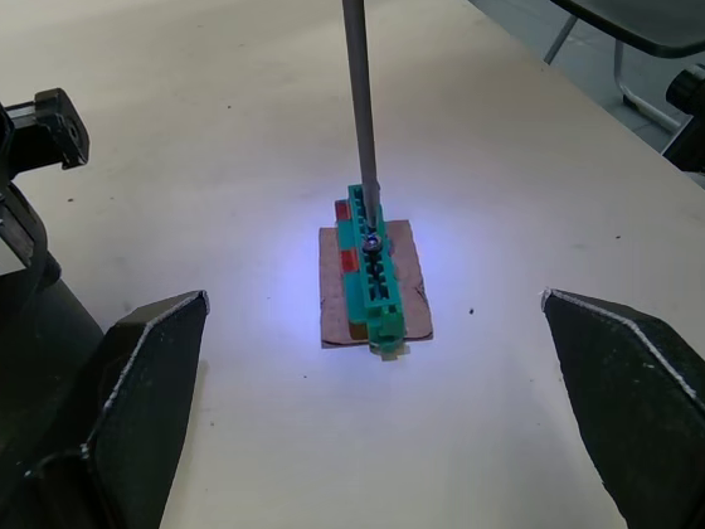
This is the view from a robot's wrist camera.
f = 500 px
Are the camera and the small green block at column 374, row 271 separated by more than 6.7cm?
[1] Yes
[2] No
[1]
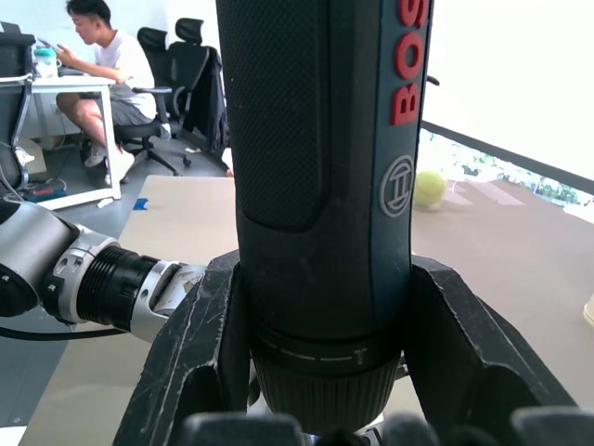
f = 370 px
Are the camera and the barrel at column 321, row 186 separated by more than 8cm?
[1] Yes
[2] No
[2]
